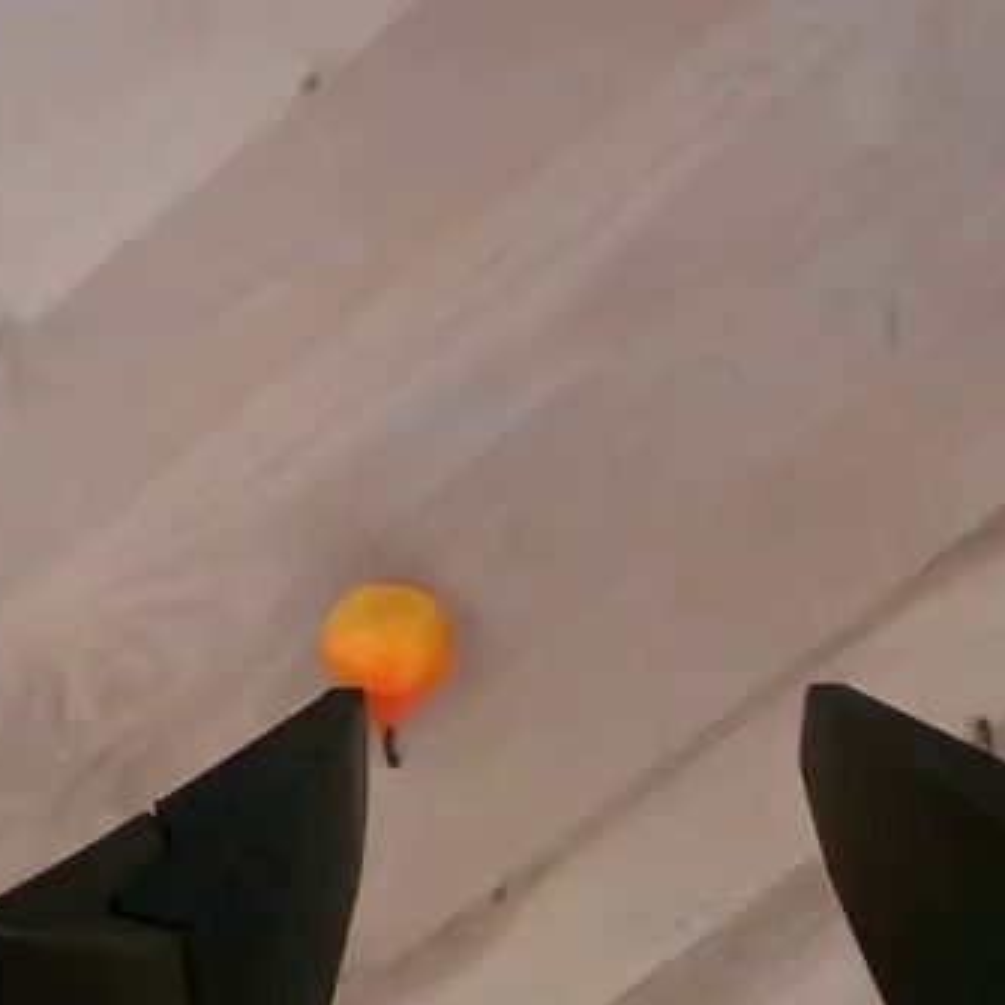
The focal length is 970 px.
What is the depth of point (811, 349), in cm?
24.3
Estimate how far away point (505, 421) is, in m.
0.242
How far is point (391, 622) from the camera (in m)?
0.227
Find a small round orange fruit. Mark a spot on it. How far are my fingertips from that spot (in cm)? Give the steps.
Where the fingertips would meet: at (580, 719), depth ~ 11.0 cm
Small round orange fruit: at (385, 637), depth ~ 22.5 cm
Ahead = object depth - fingertip depth = 22.5 - 11.0 = 11.5 cm
Right of the fingertips ~ -3.4 cm
Down from the fingertips ~ 0.1 cm
Distance = sqrt(ahead**2 + right**2 + down**2) = sqrt(11.5**2 + (-3.4)**2 + 0.1**2) = 12.0 cm
